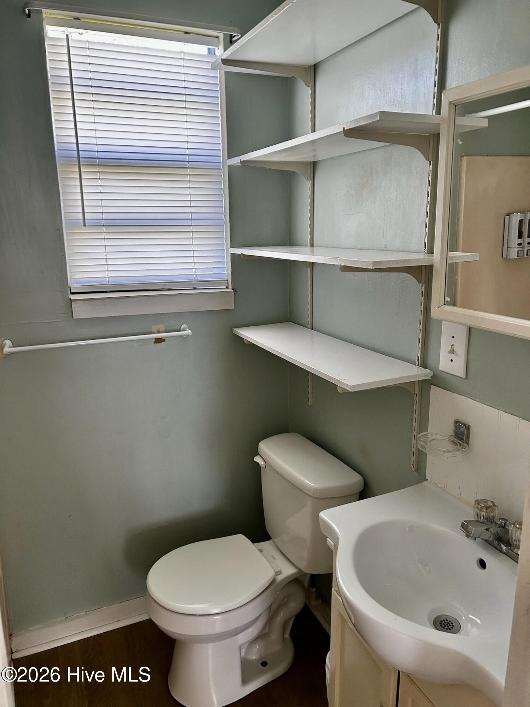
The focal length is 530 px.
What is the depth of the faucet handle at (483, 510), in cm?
122.1
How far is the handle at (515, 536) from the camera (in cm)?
113.1
